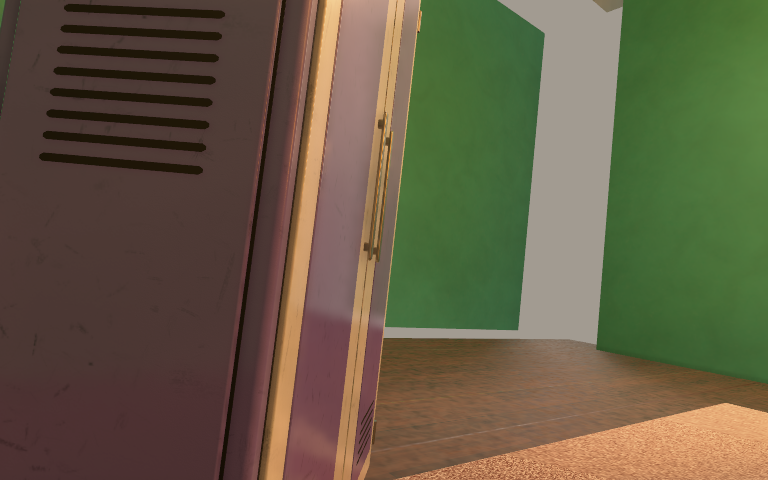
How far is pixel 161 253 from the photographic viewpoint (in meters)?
0.22

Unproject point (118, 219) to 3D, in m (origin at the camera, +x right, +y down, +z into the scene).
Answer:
(-0.127, -0.010, 0.227)

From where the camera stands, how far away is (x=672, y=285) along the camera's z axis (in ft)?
13.87

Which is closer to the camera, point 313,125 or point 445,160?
point 313,125

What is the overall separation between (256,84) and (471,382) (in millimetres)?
2424

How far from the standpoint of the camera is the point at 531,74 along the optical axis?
601.2cm

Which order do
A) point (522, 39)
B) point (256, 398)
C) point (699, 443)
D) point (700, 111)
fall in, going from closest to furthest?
point (256, 398)
point (699, 443)
point (700, 111)
point (522, 39)

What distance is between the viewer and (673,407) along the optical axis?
2.39 m

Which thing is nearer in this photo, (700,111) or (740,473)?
(740,473)

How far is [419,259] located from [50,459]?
467.5cm

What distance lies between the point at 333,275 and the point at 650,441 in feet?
6.04

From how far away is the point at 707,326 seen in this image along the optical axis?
3977mm

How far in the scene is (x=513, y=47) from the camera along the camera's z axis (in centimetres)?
578.0

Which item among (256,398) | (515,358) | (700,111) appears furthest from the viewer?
(700,111)

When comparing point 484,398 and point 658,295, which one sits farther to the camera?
point 658,295

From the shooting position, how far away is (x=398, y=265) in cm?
469.4

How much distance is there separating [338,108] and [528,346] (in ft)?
14.37

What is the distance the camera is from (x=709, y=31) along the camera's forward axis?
4265 millimetres

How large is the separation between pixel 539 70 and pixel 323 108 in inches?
258.10

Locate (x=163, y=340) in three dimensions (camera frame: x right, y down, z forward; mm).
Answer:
(-102, 46, 219)

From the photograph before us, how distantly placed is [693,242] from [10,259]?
15.939 ft

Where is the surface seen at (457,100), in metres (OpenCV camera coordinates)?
(0.803, -1.525, 5.185)

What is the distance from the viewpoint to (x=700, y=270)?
13.358ft
